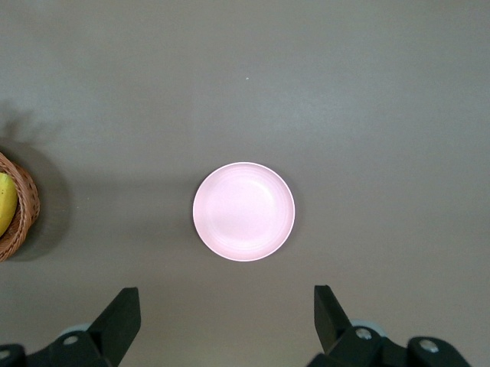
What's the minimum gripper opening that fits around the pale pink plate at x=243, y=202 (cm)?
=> 19.5 cm
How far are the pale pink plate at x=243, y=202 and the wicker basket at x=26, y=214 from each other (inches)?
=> 15.6 in
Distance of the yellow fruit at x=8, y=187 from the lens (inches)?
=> 20.8 in
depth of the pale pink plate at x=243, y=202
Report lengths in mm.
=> 587 mm
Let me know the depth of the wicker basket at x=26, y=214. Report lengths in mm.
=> 528 mm
